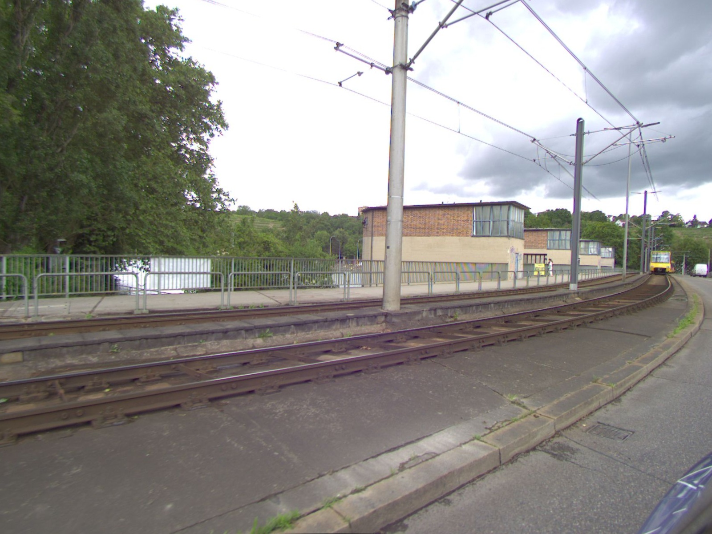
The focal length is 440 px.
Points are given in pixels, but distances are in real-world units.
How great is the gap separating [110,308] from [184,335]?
4.96 m

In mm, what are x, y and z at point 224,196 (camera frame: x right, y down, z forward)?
(-10249, -5287, 33942)

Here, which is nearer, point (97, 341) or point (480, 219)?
point (97, 341)

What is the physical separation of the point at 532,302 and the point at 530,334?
270 inches

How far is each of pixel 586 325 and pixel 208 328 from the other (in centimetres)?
769

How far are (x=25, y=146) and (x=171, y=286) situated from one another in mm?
7455

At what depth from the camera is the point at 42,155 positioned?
1642cm

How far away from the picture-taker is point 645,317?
11.2 metres

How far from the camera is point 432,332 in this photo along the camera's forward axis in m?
7.70

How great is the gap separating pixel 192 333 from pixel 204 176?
1208 inches

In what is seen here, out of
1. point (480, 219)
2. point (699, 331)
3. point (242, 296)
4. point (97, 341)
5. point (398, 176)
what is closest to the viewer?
point (97, 341)

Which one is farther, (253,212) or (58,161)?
(253,212)

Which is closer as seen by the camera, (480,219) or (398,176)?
(398,176)

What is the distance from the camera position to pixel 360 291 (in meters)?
17.2

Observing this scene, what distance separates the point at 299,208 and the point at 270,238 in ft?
10.8

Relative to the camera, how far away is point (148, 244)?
2265 centimetres

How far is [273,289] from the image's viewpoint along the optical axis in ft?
53.4

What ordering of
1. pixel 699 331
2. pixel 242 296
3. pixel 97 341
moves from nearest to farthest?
1. pixel 97 341
2. pixel 699 331
3. pixel 242 296

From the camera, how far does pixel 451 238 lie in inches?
1369

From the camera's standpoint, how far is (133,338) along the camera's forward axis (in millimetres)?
6184

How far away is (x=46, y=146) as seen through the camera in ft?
54.7

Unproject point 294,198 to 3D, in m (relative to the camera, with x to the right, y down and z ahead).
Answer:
(-2.78, -2.97, 19.81)

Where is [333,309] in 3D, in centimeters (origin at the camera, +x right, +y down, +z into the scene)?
(-55, 95, 1043)
